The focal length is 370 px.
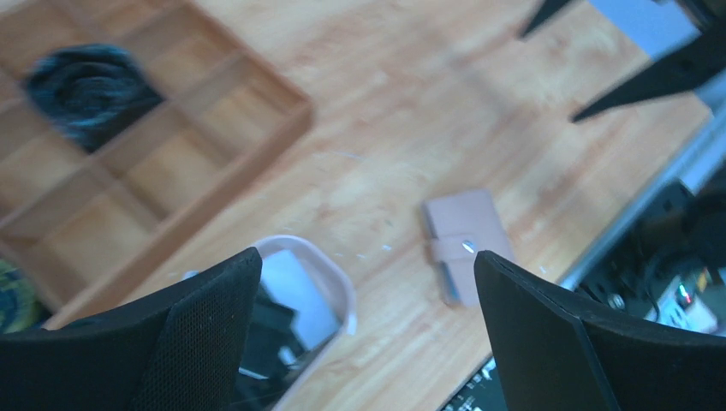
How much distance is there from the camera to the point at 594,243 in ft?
1.31

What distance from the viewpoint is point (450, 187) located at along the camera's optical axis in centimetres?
39.5

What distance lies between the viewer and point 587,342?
0.233 feet

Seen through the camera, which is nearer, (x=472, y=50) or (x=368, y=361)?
(x=368, y=361)

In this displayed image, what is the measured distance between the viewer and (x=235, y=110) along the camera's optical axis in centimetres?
38.1

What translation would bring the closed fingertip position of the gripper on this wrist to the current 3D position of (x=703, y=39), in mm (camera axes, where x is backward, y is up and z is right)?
(-37, 105, 170)

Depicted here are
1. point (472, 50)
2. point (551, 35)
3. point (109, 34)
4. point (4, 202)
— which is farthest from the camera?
point (551, 35)

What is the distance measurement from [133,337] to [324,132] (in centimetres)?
34.2

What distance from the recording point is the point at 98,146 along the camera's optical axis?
0.995 feet

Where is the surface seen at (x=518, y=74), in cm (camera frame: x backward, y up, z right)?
(-46.5, 17.0, 18.8)

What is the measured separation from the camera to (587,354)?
0.07 meters

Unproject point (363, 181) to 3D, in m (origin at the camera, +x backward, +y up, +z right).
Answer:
(-0.381, 0.028, -0.006)

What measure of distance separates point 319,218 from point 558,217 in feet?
0.85

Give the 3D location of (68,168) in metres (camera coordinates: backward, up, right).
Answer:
(-0.333, 0.037, -0.274)

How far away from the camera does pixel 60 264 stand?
30.7 cm

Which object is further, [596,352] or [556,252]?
[556,252]

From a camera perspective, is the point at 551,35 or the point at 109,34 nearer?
the point at 109,34

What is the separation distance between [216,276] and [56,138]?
350 millimetres

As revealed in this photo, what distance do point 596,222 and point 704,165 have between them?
194mm

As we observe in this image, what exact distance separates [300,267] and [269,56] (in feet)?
0.81

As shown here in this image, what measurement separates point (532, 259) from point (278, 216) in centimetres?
26.1

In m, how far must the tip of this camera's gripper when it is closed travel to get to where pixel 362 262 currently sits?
0.21

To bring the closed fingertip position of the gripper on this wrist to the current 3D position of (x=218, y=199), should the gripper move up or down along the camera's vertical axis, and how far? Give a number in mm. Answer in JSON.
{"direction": "up", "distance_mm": 27}

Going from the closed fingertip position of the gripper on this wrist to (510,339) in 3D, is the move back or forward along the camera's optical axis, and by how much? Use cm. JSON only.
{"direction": "back", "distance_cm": 4.0}

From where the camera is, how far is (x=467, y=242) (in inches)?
13.70

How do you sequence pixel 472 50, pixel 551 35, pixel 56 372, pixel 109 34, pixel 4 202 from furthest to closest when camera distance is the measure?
1. pixel 551 35
2. pixel 472 50
3. pixel 109 34
4. pixel 4 202
5. pixel 56 372

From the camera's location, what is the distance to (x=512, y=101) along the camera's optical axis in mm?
449
